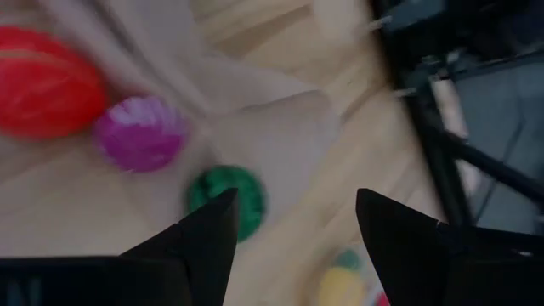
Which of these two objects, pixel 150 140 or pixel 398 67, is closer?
pixel 150 140

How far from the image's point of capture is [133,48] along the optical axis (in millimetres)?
170

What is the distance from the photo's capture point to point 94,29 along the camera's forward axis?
156 mm

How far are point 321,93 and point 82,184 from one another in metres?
0.238

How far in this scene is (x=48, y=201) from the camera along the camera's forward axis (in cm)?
17.1

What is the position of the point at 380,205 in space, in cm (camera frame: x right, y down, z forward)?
(3.4, 1.6, 8.8)

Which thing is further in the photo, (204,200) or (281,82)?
(281,82)

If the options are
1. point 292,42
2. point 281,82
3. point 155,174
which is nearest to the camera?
point 155,174

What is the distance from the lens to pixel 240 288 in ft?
0.818

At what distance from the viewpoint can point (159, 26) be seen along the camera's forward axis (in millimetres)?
183

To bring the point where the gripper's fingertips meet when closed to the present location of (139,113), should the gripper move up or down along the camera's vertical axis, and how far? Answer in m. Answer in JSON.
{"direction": "up", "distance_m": 0.044}

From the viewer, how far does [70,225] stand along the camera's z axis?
0.178 metres

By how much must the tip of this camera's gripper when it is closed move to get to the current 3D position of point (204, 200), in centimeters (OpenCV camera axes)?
(-5.7, 1.1, 7.8)

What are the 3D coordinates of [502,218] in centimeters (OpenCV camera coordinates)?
(254.2, 69.3, 302.2)

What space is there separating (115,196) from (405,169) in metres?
0.388

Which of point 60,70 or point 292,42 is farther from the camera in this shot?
point 292,42

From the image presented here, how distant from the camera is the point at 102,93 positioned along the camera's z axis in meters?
0.163

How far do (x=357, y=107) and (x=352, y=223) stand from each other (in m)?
0.148

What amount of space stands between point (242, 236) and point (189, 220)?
0.422 feet

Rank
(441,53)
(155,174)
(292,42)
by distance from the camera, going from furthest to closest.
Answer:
(441,53) > (292,42) > (155,174)

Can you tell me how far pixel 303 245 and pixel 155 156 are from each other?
185 mm

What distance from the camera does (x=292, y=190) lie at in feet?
0.939

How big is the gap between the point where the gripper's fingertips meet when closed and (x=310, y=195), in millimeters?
199

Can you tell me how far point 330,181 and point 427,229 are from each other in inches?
10.02

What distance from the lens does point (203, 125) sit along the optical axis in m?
0.215

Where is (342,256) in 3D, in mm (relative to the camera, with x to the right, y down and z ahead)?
(81, 119, 324)

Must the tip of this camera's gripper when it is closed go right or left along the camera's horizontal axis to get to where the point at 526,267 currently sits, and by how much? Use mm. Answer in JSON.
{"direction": "right", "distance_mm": 29}
